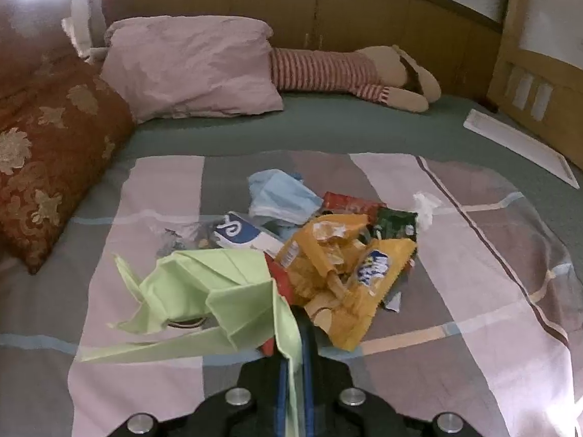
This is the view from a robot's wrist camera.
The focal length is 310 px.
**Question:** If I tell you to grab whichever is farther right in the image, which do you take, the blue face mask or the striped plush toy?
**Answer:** the striped plush toy

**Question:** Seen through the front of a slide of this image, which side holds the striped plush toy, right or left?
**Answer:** right

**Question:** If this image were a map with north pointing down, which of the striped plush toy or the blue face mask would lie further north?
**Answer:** the blue face mask

